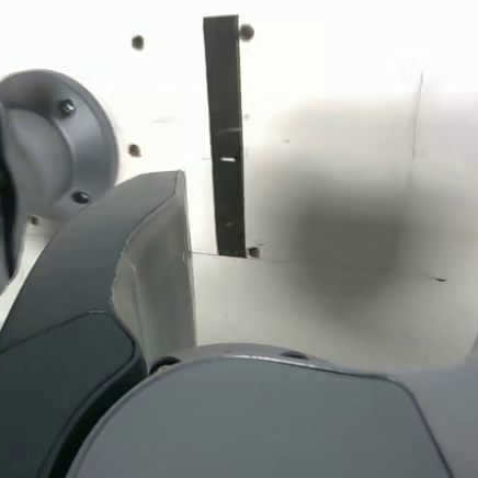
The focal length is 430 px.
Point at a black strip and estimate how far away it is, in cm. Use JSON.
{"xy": [219, 29], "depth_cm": 23.4}
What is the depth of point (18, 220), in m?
0.232
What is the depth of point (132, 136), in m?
0.278
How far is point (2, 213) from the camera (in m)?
0.219
